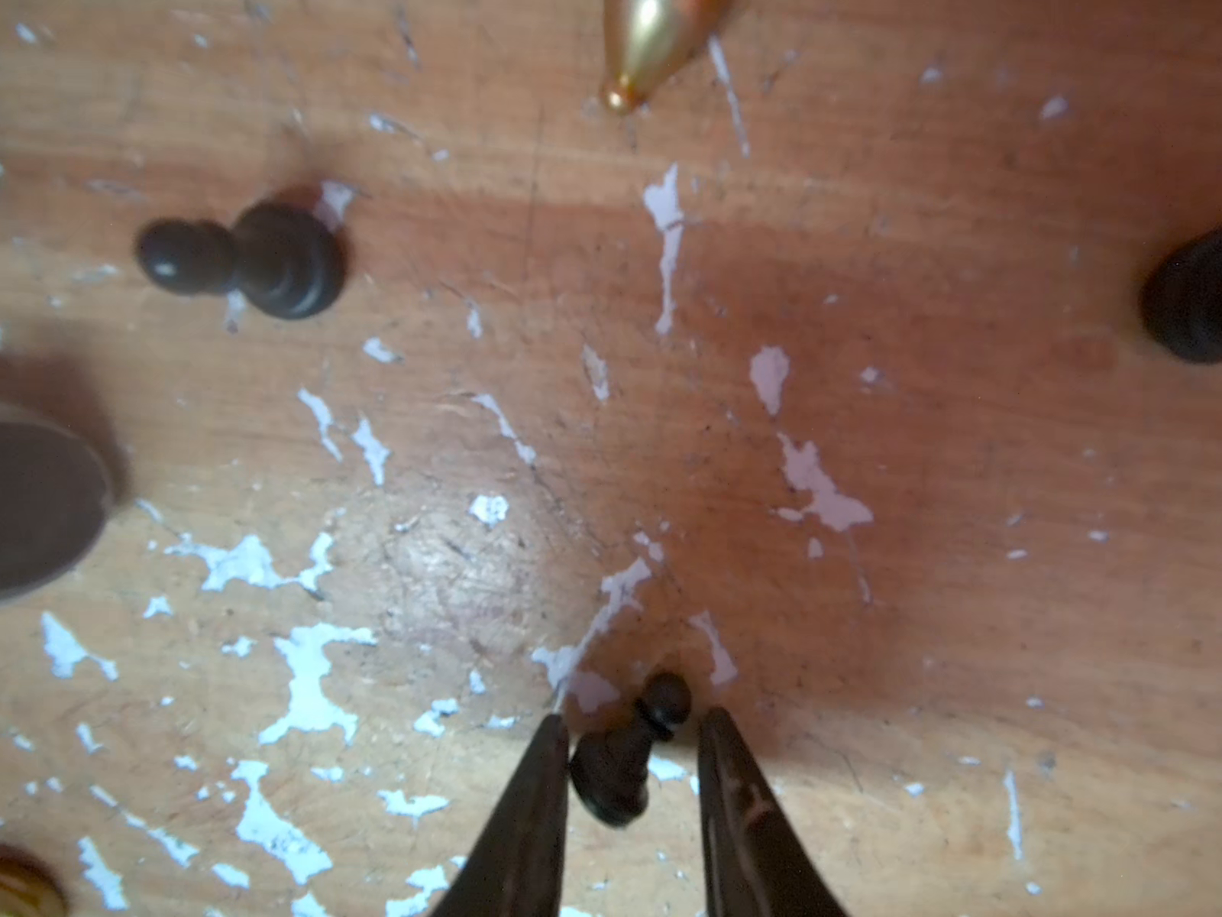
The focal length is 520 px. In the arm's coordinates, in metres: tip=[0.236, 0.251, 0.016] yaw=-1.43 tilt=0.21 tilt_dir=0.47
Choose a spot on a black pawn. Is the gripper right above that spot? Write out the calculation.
Black pawn: at (618, 766)
Going straight down, the gripper lands at: (640, 741)
Offset right in the picture ≈ -0.003 m
Offset up in the picture ≈ 0.000 m
Picture right, in the arm's axes = (cos(yaw), sin(yaw)) = (cos(-1.43), sin(-1.43)) = (0.140, -0.990)
Picture up, in the arm's axes = (-sin(yaw), cos(yaw)) = (0.990, 0.140)
Move = offset right · picture right + offset up · picture up = -0.003 · (0.140, -0.990) + 0.000 · (0.990, 0.140) = (0.000, 0.003) m
New position = tip + move = (0.236, 0.251) + (0.000, 0.003) = (0.236, 0.254) m
Distance to move = √(0.000² + 0.003²) = 0.003 m
Lined up (within 0.02 m)? 0.003 < 0.02, so yes
